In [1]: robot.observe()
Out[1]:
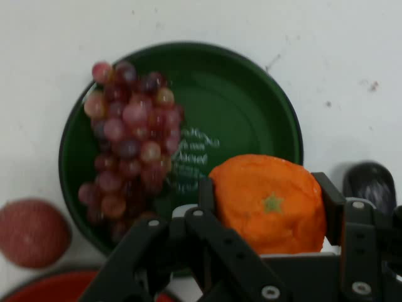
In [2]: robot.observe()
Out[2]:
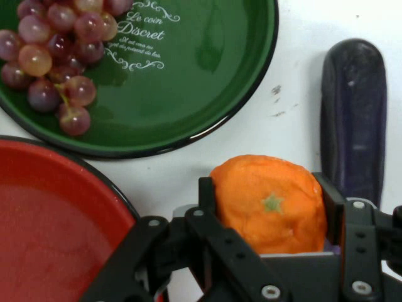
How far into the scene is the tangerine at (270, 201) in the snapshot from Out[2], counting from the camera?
Depth: 16.3cm.

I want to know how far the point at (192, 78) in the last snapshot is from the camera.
I'd estimate 29.2cm.

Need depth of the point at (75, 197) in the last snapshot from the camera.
Its depth is about 26.3cm.

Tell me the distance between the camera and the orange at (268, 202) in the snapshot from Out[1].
The camera is 16.2cm from the orange at (268, 202) in the snapshot from Out[1].

